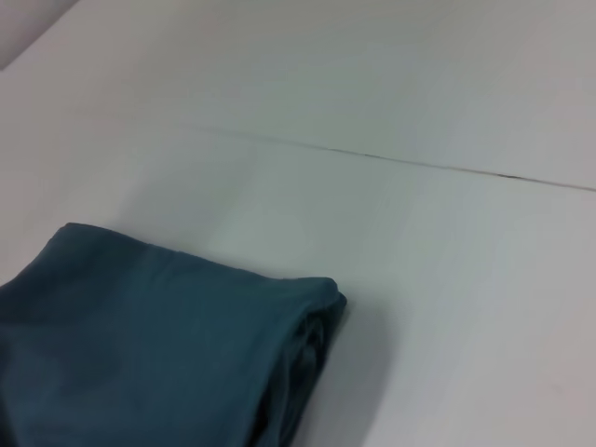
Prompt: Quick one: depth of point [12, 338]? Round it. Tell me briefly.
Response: Along the camera's viewing axis, point [12, 338] is 44 cm out.

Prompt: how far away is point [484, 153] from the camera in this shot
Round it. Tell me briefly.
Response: The distance from the camera to point [484, 153] is 42 cm.

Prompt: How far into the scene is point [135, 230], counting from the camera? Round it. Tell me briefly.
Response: From where the picture was taken, point [135, 230] is about 49 cm away.

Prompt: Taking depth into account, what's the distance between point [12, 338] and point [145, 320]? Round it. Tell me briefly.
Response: Point [145, 320] lies at a distance from point [12, 338] of about 11 cm.

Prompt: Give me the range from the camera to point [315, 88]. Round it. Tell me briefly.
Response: Point [315, 88] has a depth from the camera of 54 cm.

